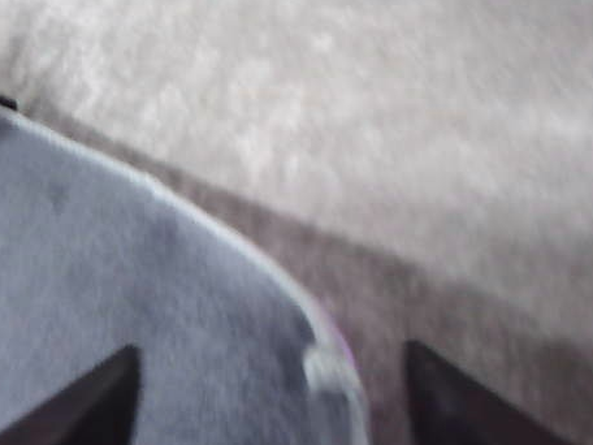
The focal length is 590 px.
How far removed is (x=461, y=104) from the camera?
0.472 feet

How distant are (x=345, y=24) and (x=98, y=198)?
0.11m

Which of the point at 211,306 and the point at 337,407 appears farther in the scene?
the point at 211,306

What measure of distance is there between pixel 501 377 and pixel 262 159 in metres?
0.09

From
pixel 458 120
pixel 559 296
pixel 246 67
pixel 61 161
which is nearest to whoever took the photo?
pixel 559 296

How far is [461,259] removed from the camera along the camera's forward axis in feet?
0.44

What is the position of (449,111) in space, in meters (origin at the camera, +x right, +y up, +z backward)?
(0.037, 0.027, -0.145)

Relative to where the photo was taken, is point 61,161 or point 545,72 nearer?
point 545,72

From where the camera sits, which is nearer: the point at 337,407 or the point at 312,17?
the point at 337,407

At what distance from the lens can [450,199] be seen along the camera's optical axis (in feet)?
0.46

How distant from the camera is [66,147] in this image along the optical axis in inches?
9.48

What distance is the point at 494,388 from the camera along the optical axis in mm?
123

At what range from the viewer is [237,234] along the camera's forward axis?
6.84 inches

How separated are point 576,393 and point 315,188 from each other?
0.08 m

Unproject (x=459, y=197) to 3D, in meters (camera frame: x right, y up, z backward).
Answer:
(0.038, 0.006, -0.138)

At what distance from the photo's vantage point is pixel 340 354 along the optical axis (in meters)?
0.14

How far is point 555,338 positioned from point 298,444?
0.212 ft

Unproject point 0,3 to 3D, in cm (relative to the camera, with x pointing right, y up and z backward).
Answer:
(-16.4, 12.1, -32.0)

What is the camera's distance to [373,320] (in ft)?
0.47

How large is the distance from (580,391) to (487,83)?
2.78 inches

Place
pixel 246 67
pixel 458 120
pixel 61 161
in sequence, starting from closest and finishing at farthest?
pixel 458 120 → pixel 246 67 → pixel 61 161

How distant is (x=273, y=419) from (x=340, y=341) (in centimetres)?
2.7

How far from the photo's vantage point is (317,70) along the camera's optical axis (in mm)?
173
